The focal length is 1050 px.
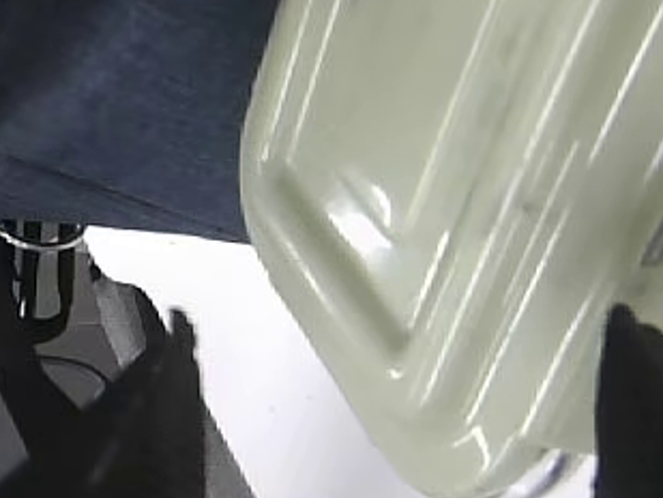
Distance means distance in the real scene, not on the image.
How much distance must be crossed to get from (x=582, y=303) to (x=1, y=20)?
10.3 cm

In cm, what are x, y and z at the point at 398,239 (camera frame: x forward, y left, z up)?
(17.5, -1.1, 0.2)

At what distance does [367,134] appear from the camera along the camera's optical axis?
181mm

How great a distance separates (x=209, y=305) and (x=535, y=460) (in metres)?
0.23

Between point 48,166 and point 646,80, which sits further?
point 48,166

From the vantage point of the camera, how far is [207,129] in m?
0.27

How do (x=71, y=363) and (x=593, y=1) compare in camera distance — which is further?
(x=71, y=363)

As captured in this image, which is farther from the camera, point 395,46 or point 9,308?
point 9,308

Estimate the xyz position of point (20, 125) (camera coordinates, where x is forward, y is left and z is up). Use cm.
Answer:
(26.9, 7.8, 3.1)

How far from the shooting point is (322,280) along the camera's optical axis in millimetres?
191

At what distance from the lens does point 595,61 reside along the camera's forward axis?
0.445 ft

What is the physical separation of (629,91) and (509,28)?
0.02 meters

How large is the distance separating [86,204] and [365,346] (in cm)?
13.8

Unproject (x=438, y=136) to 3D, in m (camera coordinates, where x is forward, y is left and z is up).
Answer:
(0.164, -0.017, 0.018)

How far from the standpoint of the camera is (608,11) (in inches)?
5.24

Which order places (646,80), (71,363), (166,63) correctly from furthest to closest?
(71,363)
(166,63)
(646,80)

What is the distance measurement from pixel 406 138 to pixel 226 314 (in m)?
0.21

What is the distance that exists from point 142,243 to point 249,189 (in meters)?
0.22

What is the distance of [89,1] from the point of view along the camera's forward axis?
23.6 centimetres

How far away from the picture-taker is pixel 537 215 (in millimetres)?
147

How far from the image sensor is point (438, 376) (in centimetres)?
16.7

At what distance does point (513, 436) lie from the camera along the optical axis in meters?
0.16

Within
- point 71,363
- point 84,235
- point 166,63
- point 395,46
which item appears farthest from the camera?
point 71,363
